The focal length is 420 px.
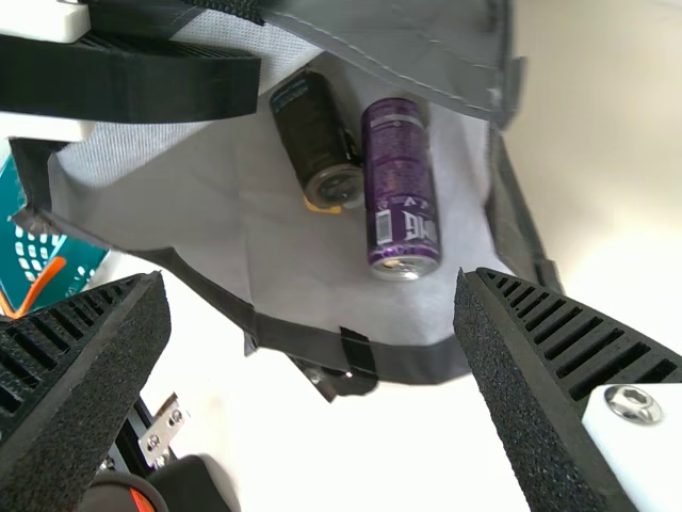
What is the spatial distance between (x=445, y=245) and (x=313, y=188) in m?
0.127

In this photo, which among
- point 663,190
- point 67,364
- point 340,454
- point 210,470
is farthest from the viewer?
point 210,470

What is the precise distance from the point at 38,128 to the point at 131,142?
0.168 ft

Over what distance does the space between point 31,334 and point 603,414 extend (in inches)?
4.02

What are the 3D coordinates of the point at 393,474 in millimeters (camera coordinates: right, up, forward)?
(42, -176, 335)

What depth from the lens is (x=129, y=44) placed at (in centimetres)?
14.0

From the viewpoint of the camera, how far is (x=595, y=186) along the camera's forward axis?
12.85 inches

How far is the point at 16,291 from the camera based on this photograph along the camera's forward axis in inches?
24.24

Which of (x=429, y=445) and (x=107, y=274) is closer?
(x=429, y=445)

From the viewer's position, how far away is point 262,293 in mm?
281

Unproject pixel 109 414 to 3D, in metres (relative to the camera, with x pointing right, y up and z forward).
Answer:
(-0.046, -0.032, 0.083)

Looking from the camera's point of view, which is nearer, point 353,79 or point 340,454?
point 340,454

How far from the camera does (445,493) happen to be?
31.5 centimetres

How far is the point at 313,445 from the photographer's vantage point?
0.371 m

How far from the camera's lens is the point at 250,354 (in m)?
0.425

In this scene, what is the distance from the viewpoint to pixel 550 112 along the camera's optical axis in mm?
357

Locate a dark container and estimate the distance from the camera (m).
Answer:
[314, 138], 0.381 m

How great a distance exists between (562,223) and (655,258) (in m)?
0.066
